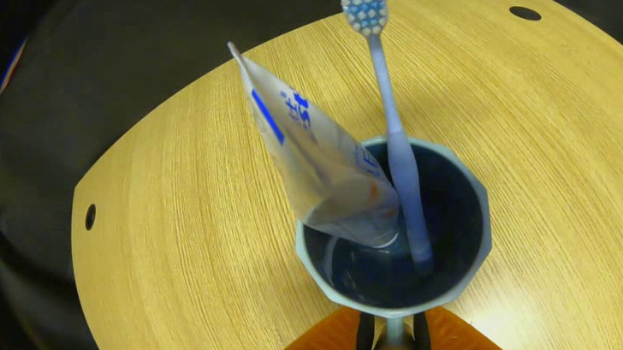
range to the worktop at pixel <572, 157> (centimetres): 17.7
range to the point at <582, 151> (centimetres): 17.5
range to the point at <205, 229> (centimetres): 30.1
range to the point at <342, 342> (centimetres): 8.7
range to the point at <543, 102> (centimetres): 21.2
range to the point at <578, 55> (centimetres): 21.6
